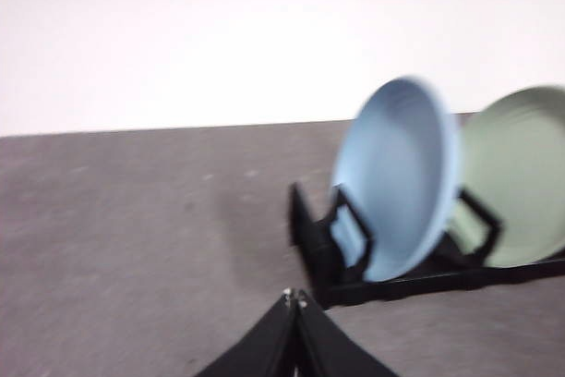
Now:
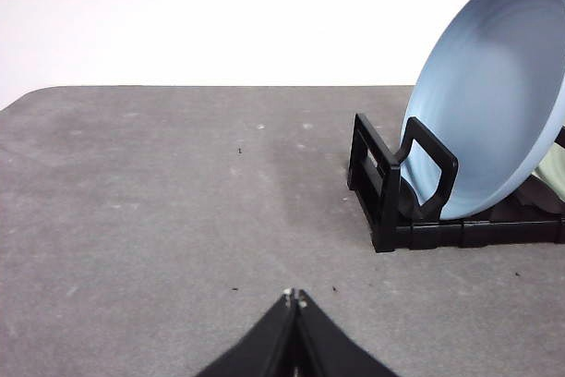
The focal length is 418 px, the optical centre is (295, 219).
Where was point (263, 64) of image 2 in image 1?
[207, 107]
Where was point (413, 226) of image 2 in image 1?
[344, 287]
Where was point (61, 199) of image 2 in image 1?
[20, 276]
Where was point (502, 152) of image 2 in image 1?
[411, 225]
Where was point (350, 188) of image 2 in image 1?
[291, 245]
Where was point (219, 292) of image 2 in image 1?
[177, 366]
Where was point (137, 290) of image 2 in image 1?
[103, 371]
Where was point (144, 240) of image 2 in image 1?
[105, 317]
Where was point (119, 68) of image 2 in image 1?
[64, 116]
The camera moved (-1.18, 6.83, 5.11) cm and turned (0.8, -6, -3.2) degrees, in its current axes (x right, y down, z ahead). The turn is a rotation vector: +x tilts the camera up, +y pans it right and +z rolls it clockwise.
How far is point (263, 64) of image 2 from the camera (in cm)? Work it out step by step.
In image 1: (207, 107)
Lens distortion: small
With the camera's turn undone = (207, 107) rotated by (-0.8, 6, 3.2) degrees = (258, 111)
Parallax in y = 111 - 64 = 47 px
Pixels from centre = 111 - 219 = -108 px
Depth = (focal length * move down - pixels from centre * move ahead) / parallax = (418 * 6.83 - (-108) * 5.11) / 47 = (2854.94 - (-551.88)) / 47 = 3406.82 / 47 = 72.5 cm
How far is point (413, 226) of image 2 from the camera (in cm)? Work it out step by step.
In image 1: (344, 287)
Lens distortion: small
With the camera's turn undone = (344, 287) rotated by (-0.8, 6, 3.2) degrees = (385, 298)
Parallax in y = 298 - 226 = 72 px
Pixels from centre = 298 - 219 = 79 px
Depth = (focal length * move down - pixels from centre * move ahead) / parallax = (418 * 6.83 - 79 * 5.11) / 72 = (2854.94 - 403.69) / 72 = 2451.25 / 72 = 34.0 cm
